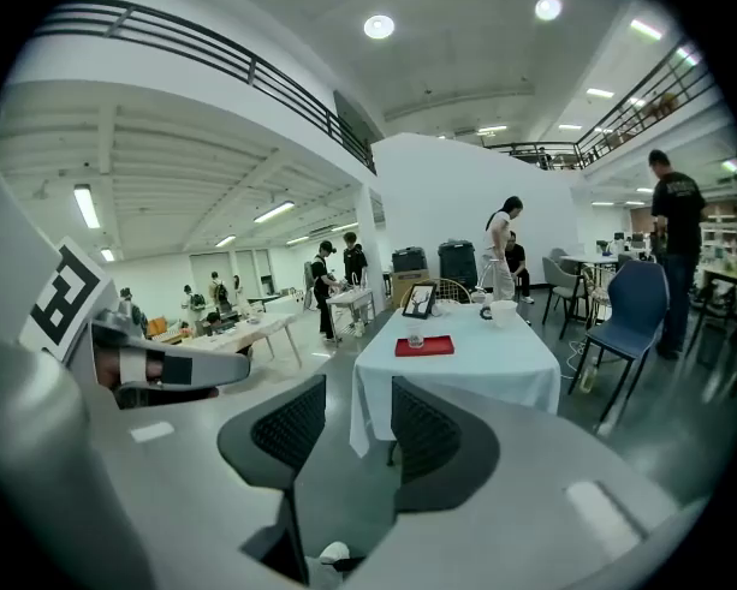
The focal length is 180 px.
- Depth reading at point column 372, row 233? (Unit: m)
- 3.06 metres.
- Any cup in view? Return a boolean.
- True
- Answer this for the image: point column 417, row 270 closer to the camera than point column 247, row 258? Return a boolean.
- True
